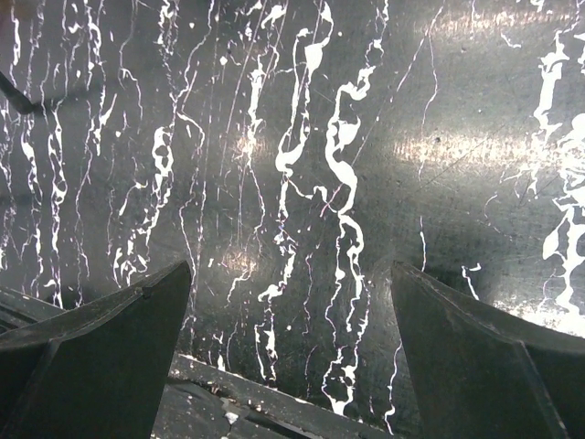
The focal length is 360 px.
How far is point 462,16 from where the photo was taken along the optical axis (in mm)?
211

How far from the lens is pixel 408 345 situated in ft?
0.418

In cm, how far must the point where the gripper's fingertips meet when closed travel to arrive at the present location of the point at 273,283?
13.2

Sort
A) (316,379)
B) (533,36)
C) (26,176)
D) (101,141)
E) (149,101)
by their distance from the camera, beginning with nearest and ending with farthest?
(533,36) < (316,379) < (149,101) < (101,141) < (26,176)

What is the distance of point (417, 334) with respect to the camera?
11.8 centimetres

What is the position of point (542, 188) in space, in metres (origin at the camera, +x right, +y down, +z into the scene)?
(0.139, -0.019, 0.197)

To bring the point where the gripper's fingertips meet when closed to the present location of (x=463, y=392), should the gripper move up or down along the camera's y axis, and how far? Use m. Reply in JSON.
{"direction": "down", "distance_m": 0.021}

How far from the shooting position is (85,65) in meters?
0.366

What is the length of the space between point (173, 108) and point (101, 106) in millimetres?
98

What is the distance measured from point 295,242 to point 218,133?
4.41 inches

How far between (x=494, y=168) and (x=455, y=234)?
0.044m

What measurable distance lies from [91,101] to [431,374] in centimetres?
39.5

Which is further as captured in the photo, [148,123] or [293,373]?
[148,123]

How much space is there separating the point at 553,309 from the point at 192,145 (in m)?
0.281

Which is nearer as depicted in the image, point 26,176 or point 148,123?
point 148,123

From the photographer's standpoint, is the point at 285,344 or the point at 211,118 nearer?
the point at 285,344

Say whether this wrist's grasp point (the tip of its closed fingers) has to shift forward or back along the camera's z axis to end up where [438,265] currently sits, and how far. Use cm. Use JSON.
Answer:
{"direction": "forward", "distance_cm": 7.4}

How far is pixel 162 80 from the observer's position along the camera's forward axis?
12.59 inches

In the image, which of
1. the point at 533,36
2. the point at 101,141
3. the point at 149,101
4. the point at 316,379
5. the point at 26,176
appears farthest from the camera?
the point at 26,176

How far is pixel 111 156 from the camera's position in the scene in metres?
0.354

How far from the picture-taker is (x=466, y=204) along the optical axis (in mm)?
215

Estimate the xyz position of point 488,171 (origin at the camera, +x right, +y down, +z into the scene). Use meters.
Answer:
(0.115, -0.030, 0.209)

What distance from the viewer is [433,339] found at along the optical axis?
0.105 m

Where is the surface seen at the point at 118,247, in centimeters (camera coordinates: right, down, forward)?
(-17.4, 2.4, 35.5)

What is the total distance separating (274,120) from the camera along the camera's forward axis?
0.271 meters

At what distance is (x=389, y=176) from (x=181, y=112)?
189mm

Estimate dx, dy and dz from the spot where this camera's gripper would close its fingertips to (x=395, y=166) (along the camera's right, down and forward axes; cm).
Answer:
(6.8, -5.6, 8.3)
